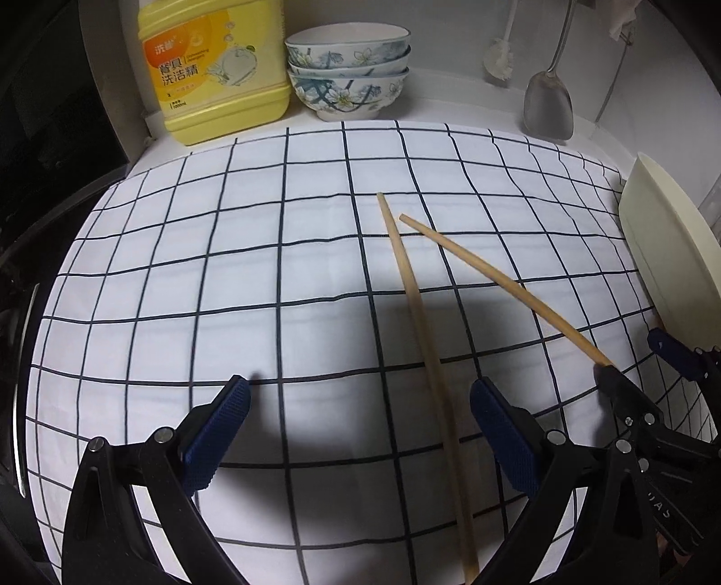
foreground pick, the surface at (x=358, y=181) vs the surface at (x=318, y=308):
surface at (x=318, y=308)
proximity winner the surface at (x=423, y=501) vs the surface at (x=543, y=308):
surface at (x=423, y=501)
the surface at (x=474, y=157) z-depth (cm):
20
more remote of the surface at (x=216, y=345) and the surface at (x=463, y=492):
surface at (x=216, y=345)
